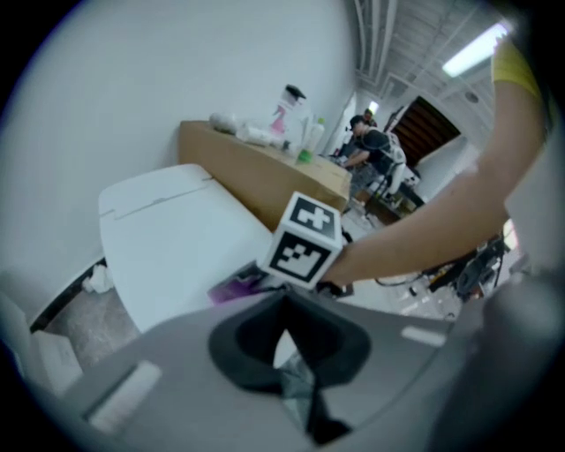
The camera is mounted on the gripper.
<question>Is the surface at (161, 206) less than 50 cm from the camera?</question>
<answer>yes</answer>
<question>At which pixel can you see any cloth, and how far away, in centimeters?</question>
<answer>(235, 285), 21.7 cm</answer>
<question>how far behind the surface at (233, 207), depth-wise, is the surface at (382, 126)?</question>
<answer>248.0 cm</answer>
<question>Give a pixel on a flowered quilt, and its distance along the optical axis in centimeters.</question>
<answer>flowered quilt not found</answer>
